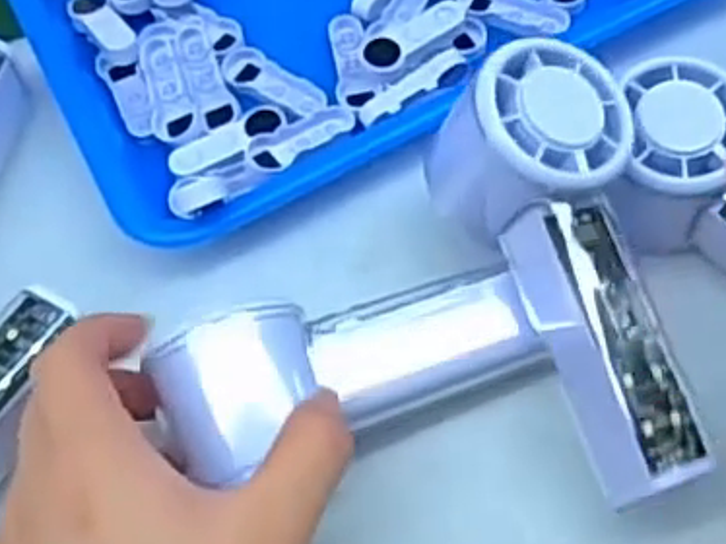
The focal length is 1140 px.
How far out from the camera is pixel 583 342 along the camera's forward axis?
37.5 centimetres

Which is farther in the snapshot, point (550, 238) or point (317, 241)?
point (317, 241)

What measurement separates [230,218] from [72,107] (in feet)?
0.295

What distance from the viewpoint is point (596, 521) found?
39.8 centimetres

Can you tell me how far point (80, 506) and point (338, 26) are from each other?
256mm

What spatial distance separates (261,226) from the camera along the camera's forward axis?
478 mm

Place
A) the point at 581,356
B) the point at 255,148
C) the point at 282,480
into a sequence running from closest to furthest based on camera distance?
the point at 282,480 → the point at 581,356 → the point at 255,148

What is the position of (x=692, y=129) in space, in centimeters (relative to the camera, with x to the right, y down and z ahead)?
(11.9, -5.2, 40.6)

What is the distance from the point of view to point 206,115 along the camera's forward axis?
48.5 centimetres

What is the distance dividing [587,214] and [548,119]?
36mm

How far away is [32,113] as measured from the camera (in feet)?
1.631

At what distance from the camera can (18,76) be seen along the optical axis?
1.611 ft

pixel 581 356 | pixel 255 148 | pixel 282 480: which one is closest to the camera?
pixel 282 480

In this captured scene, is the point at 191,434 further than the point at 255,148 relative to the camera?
No

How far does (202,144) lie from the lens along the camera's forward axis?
18.63 inches

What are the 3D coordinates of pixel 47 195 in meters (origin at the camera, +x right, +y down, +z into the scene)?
(-0.133, -0.033, 0.493)

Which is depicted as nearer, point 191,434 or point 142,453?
point 142,453

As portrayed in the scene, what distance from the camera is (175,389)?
39.0cm

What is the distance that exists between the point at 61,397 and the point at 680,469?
191mm

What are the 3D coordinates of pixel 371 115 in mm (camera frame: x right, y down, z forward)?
(4, -65, 476)

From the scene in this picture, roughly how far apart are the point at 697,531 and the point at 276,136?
0.222 metres

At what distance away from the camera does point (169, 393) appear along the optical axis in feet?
1.281
